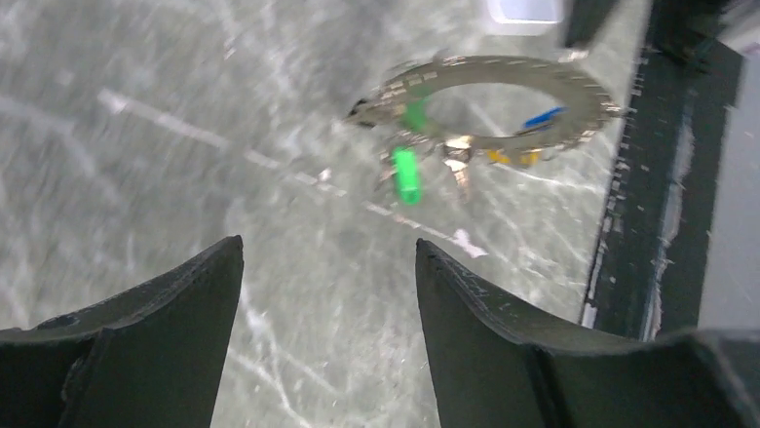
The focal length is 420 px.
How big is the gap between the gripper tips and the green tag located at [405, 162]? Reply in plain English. I'd put it at 8.1 inches.
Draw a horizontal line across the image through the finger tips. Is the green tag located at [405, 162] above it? Yes.
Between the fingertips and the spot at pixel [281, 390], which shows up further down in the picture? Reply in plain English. The spot at pixel [281, 390] is further down in the picture.
